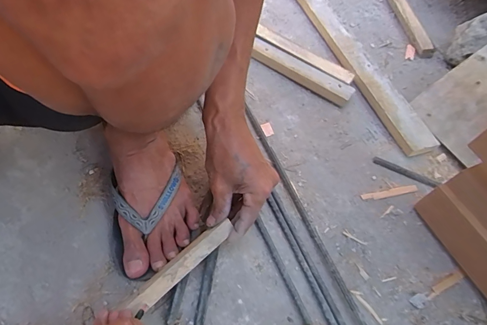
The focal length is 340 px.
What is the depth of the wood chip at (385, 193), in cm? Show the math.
Endpoints: (361, 198), (416, 187)
Real span ≈ 8.6 cm
Apparent span = √((416 - 361)² + (198 - 187)²) = 56 px
Depth = focal length × real span / apparent span = 340 × 8.6 / 56 = 52.2 cm
